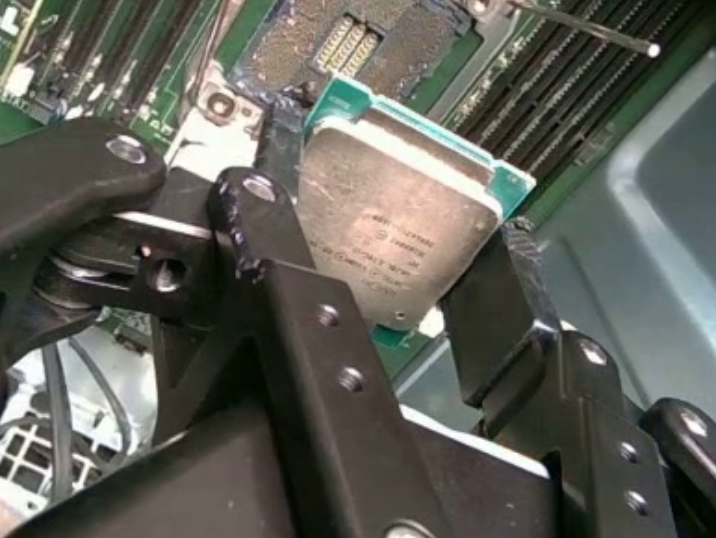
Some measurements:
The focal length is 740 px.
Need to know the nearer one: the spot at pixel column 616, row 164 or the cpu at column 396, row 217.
That's the cpu at column 396, row 217.
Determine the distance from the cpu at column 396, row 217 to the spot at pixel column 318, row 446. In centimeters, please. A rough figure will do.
Somewhere around 8 cm.
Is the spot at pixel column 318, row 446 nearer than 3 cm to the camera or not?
No
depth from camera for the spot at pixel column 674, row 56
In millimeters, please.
Around 225 mm.
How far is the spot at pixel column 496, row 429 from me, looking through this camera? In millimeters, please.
That's 125 mm.
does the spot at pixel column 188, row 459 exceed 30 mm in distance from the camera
Yes
